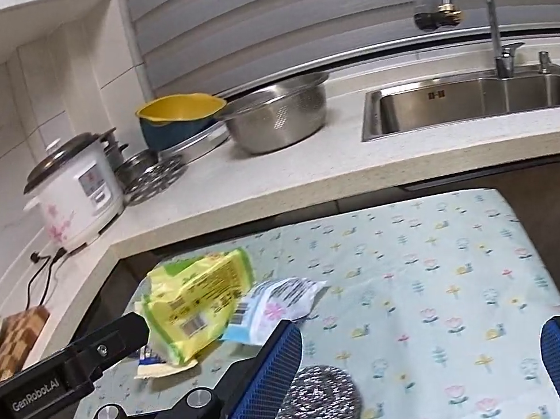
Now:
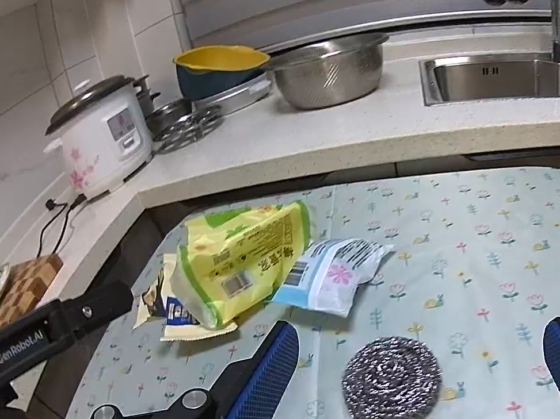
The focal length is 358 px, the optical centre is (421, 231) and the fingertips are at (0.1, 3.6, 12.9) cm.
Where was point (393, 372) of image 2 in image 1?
[313, 396]
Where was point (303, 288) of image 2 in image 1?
[245, 326]
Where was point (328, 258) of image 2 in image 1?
[265, 298]
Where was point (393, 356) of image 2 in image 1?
[314, 382]
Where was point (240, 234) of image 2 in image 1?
[191, 282]
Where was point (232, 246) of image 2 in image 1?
[185, 293]
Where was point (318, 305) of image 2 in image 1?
[258, 340]
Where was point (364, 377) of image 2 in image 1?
[290, 402]
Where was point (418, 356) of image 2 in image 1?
[336, 381]
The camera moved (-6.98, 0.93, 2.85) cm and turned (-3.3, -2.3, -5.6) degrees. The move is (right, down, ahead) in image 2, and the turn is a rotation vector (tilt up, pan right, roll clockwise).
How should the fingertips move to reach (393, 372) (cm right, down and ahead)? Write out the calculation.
Same point in image 1: (313, 396)
Lens distortion: too large to triangulate
Depth by eye ≈ 24.8 cm
Right of the camera ≈ -2.0 cm
Down from the camera ≈ 10.3 cm
From the fingertips = (right, down, depth) − fingertips = (-2.0, 10.3, 24.8) − (0.1, 3.6, 12.9) = (-2.1, 6.7, 11.9) cm
Is that point where the fingertips would close? no
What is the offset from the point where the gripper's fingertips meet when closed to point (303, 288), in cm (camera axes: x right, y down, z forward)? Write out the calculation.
Same point in image 1: (245, 326)
Lens distortion: too large to triangulate
Depth by eye ≈ 31.9 cm
Right of the camera ≈ -11.1 cm
Down from the camera ≈ 5.3 cm
From the fingertips = (right, down, depth) − fingertips = (-11.1, 5.3, 31.9) − (0.1, 3.6, 12.9) = (-11.2, 1.7, 19.0) cm
Is that point where the fingertips would close? no
